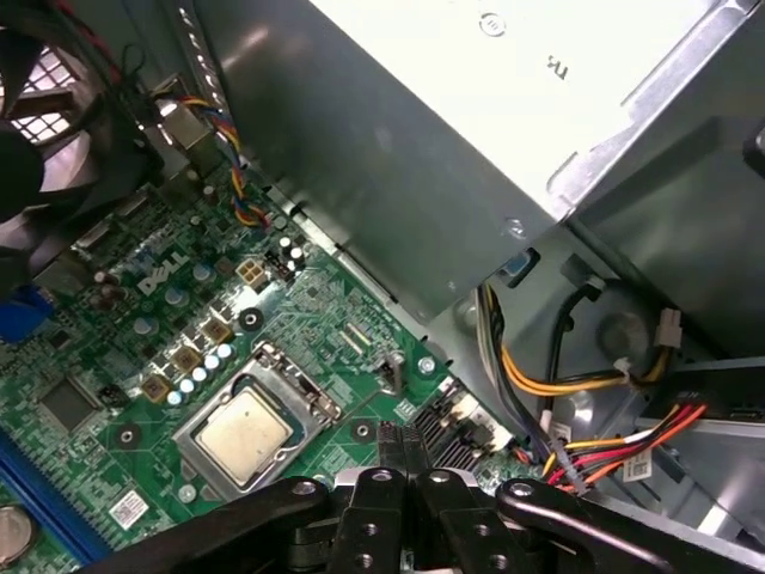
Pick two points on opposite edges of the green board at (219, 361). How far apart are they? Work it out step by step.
Real span ≈ 15.9 cm
Endpoints: (75, 506), (327, 254)
Apparent span = √((327 - 75)² + (506 - 254)²) = 356 px
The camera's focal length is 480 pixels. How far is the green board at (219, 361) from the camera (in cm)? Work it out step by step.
Distance from the camera = focal length × real span / apparent span = 480 × 15.9 / 356 = 21.4 cm
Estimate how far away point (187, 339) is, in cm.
22.4
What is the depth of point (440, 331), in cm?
24.7
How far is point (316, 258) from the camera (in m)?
0.239
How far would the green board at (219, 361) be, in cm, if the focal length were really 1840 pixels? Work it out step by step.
Distance from the camera = focal length × real span / apparent span = 1840 × 15.9 / 356 = 82.2 cm
